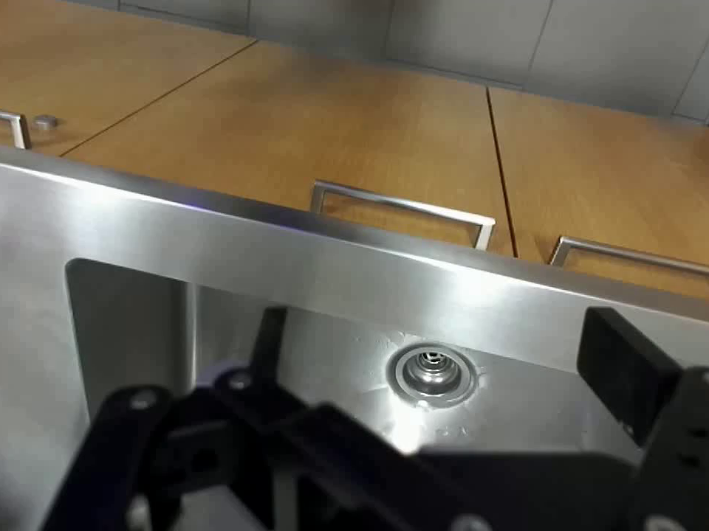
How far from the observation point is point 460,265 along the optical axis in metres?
0.432

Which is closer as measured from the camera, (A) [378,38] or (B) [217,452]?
(B) [217,452]

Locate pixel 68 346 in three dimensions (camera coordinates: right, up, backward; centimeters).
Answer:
(-30.4, -8.7, -56.2)

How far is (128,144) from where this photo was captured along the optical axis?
0.582 meters

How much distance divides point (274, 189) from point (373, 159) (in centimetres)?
15.4

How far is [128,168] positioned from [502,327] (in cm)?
38.9

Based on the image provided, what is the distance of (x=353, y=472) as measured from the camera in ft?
0.269

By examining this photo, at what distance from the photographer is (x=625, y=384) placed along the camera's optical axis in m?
0.138

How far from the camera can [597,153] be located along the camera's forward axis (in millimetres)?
805

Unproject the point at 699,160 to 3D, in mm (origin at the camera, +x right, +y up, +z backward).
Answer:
(529, 162, -858)

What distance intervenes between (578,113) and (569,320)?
67.0cm

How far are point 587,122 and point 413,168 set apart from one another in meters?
0.457

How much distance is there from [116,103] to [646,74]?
0.956m

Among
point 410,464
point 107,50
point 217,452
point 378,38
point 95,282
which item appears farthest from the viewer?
point 378,38

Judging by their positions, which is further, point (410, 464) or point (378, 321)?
point (378, 321)

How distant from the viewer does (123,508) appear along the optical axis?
7.9 cm

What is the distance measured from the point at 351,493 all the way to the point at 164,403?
4.6 centimetres

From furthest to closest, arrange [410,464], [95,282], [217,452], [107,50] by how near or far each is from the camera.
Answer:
[107,50] → [95,282] → [217,452] → [410,464]

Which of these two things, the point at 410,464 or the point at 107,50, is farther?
the point at 107,50

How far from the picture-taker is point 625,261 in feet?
1.689

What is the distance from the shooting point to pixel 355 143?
0.684m

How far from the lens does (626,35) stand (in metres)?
1.032

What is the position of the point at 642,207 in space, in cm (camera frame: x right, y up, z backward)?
(34.0, 6.9, -65.7)
